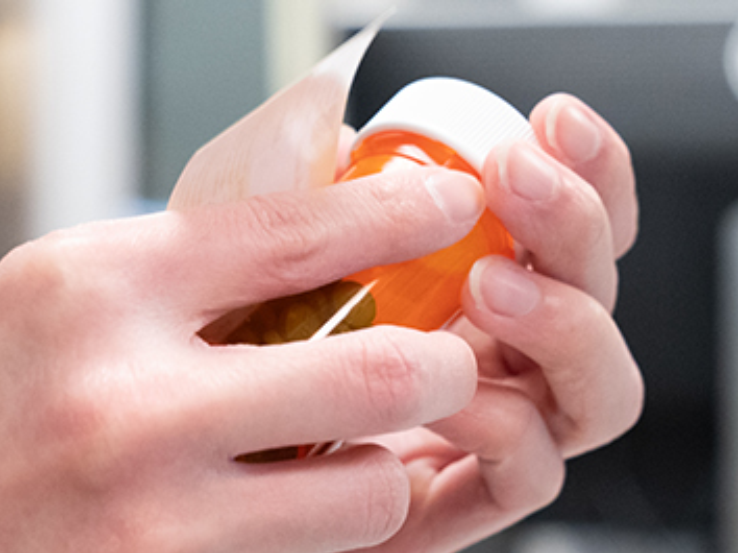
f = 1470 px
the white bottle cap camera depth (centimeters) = 34.6
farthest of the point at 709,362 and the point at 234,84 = point at 709,362
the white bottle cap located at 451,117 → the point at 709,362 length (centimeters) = 92.3
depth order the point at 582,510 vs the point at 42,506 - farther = point at 582,510
